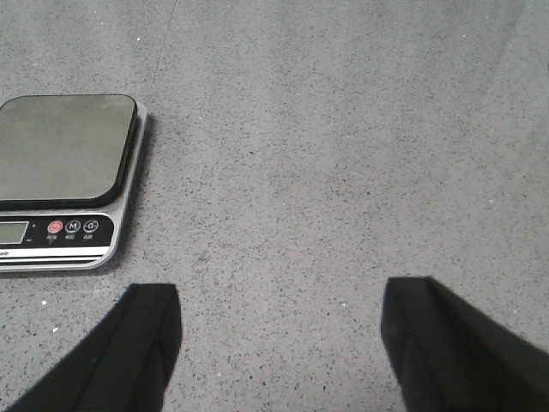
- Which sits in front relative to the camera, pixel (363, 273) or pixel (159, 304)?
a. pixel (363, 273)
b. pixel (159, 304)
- b
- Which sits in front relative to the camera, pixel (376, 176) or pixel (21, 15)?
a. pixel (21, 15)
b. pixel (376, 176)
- b
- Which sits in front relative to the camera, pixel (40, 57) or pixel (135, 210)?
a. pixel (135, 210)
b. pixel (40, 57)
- a
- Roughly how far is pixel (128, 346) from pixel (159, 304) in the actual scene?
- 16mm
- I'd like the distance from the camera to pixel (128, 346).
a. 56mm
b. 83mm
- b
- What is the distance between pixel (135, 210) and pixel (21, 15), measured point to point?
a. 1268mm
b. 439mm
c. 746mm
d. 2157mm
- b
